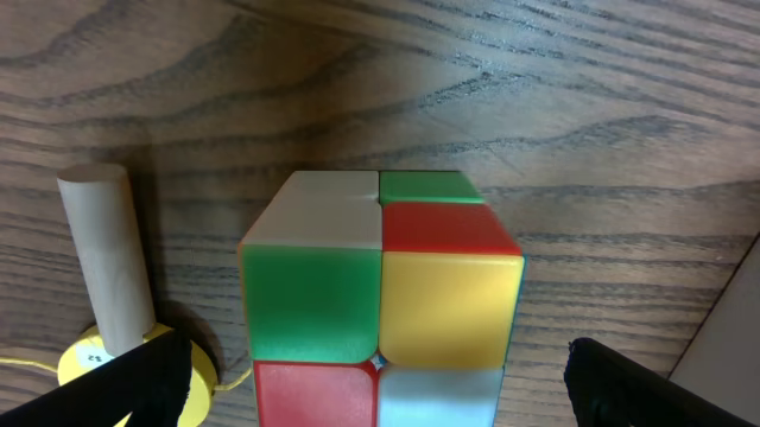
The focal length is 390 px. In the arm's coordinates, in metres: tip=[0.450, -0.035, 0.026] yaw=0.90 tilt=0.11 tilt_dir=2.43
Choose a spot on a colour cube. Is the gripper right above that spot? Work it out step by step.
Colour cube: at (381, 255)
Spot straight below the gripper: (377, 351)
Error right in the picture ≈ 0.001 m
Error up in the picture ≈ 0.035 m
Picture right, in the arm's axes = (cos(yaw), sin(yaw)) = (cos(0.90), sin(0.90)) = (0.622, 0.783)
Picture up, in the arm's axes = (-sin(yaw), cos(yaw)) = (-0.783, 0.622)
Move = error right × picture right + error up × picture up = 0.001 × (0.622, 0.783) + 0.035 × (-0.783, 0.622) = (-0.027, 0.023) m
Goal = tip + move = (0.450, -0.035) + (-0.027, 0.023) = (0.423, -0.012) m
Length of the move = √((-0.027)² + 0.023²) = 0.035 m
Lined up (within 0.02 m)? 0.035 ≥ 0.02, so no
